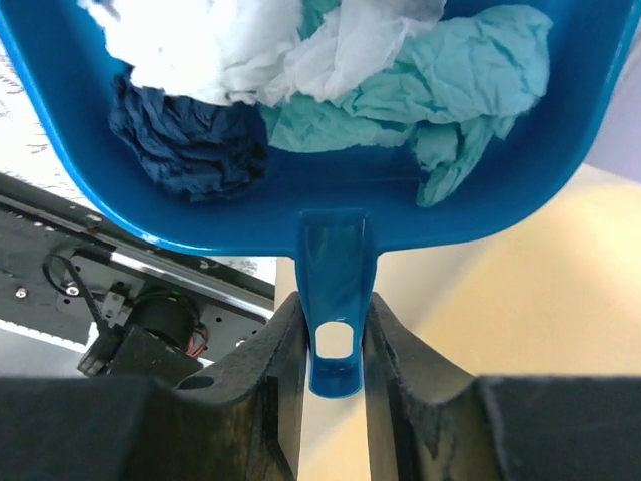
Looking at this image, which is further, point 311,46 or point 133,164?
point 133,164

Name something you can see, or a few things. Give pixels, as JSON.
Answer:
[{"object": "blue dustpan", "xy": [550, 170]}]

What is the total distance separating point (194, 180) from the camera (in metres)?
0.106

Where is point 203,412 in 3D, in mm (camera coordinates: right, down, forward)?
(-12, 18, 45)

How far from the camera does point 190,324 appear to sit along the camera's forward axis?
42.3 cm

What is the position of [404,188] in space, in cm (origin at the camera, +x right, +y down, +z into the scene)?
(2.3, -1.4, 12.0)

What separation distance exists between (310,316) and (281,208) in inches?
1.23

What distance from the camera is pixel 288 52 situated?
86 mm

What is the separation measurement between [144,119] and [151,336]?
0.900 ft

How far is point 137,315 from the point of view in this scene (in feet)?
1.267

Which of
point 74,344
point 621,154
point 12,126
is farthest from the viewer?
point 74,344

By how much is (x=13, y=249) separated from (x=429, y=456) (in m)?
0.466

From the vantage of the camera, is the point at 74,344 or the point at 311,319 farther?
the point at 74,344

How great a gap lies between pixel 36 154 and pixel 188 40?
1.208 feet

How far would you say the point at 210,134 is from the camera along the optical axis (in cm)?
10.0

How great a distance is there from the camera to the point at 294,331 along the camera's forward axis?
0.108m

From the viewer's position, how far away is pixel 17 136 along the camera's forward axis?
1.212ft

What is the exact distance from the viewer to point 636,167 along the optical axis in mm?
381
